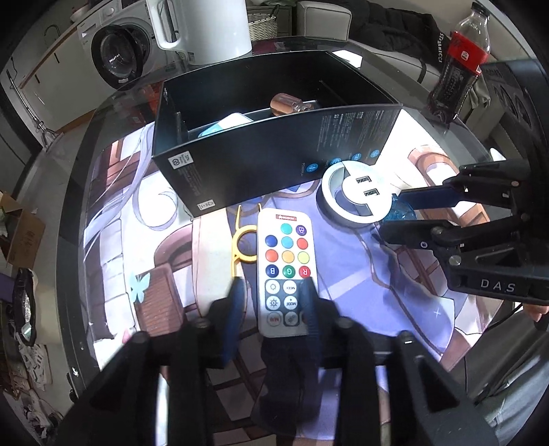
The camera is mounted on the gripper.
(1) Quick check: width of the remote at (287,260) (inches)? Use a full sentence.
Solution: Side to side, the width of the remote at (287,260) is about 1.5 inches.
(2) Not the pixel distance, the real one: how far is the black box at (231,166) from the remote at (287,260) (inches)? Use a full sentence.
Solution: The black box at (231,166) and the remote at (287,260) are 2.7 inches apart.
